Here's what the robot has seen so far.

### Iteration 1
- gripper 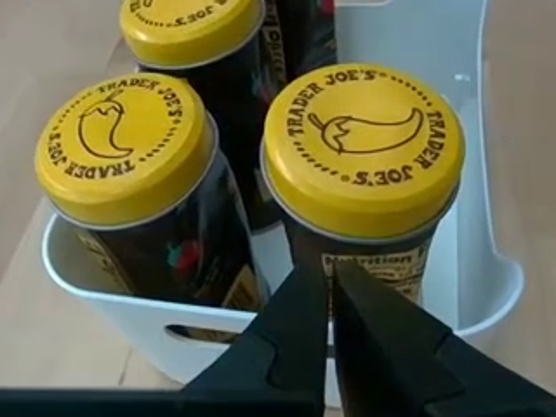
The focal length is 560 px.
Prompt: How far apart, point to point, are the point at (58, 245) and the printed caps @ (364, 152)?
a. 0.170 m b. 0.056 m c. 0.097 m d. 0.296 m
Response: c

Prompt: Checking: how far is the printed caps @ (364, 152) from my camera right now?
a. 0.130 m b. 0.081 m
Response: a

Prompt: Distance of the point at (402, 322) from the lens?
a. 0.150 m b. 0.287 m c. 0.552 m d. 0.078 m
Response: d


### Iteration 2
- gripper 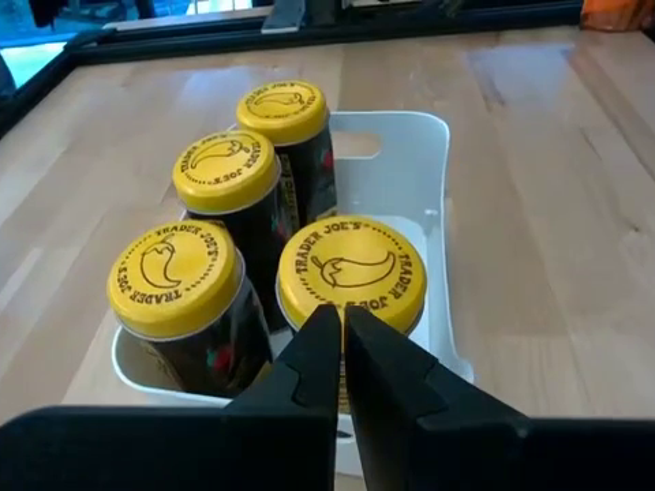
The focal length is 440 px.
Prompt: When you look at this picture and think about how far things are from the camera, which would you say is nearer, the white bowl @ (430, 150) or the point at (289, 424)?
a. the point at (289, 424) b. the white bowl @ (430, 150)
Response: a

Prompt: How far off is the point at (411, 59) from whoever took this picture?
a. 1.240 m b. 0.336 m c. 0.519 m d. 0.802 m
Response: c

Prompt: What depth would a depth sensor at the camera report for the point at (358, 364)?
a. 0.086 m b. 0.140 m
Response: a

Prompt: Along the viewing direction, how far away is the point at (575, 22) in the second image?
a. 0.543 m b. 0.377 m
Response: a

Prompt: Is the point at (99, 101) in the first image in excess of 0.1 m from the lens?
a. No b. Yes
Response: b


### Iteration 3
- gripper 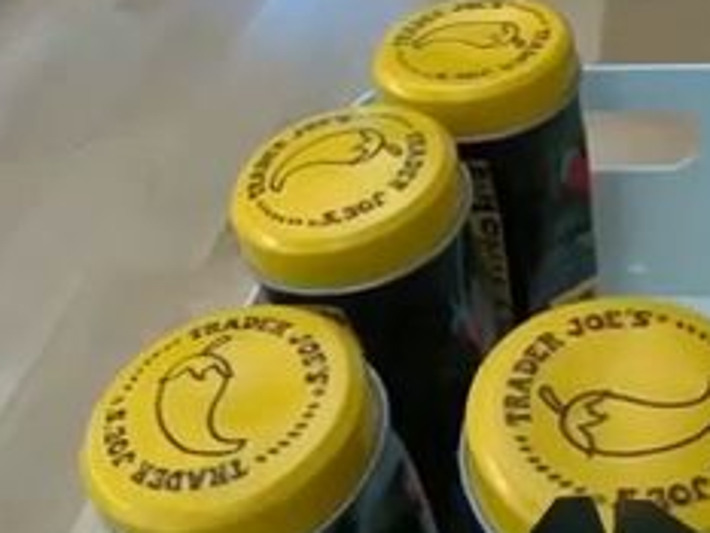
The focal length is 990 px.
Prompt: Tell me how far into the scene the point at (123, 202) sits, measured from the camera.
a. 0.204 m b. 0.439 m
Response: b

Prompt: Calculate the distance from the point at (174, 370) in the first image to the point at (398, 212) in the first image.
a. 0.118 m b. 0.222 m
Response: a

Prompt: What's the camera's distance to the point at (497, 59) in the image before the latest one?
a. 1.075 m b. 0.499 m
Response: b

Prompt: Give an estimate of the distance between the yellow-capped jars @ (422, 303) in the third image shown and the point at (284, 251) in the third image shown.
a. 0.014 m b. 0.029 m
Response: b

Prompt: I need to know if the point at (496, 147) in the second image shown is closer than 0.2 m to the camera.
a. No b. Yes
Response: a

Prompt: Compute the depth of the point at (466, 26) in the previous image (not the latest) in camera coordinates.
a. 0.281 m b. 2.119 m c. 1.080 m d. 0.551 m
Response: d

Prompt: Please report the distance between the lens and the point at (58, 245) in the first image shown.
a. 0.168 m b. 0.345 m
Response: a

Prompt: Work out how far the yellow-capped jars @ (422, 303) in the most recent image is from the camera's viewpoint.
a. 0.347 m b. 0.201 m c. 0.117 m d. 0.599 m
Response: b

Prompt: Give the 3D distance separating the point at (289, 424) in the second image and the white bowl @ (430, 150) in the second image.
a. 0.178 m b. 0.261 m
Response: b

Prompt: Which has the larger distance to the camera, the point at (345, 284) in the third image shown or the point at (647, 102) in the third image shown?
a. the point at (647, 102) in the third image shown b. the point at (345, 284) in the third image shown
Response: a

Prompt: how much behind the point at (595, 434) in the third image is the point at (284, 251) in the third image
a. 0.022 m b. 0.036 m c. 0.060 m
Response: c

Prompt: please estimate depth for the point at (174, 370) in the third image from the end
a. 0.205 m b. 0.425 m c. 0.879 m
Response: a

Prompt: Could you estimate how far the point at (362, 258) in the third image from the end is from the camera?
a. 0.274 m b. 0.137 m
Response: b

